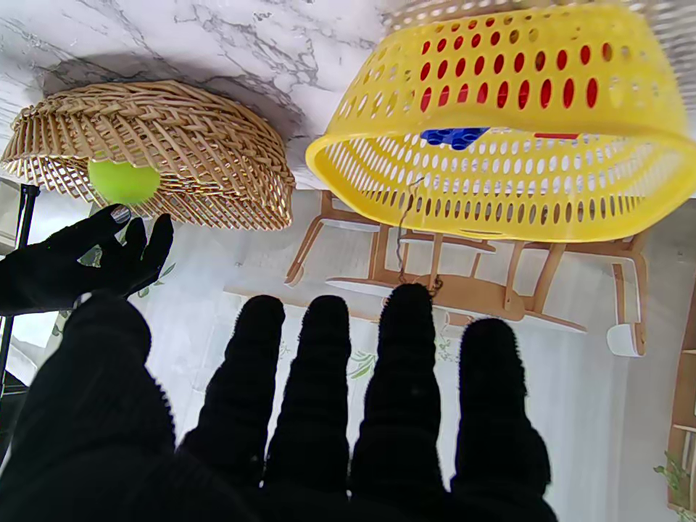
**How far is pixel (222, 42) from me, looking through this camera, in centimeters?**
23.2 cm.

**distance from camera to pixel (46, 245), in centimeters?**
30.0 cm.

**Estimate the distance from the camera to pixel (224, 29). (Unit: centimeters)**
22.0 cm.

**I'd like the distance from the camera to pixel (554, 323). (Unit: centimeters)**
67.3 cm.

**Please compute the straight-line distance between pixel (224, 29) and pixel (46, 245). (Unit: centimeters)**
23.0 cm.

**Pixel (628, 52) closer than 8 cm to the lens? Yes or no?**
No.

**Give an estimate of the distance between pixel (222, 42) and pixel (282, 104). (Unit: centimeters)**
7.1 cm.

**Tell me if pixel (1, 267) is nearer to the camera than 10 cm. Yes or no?**
No.

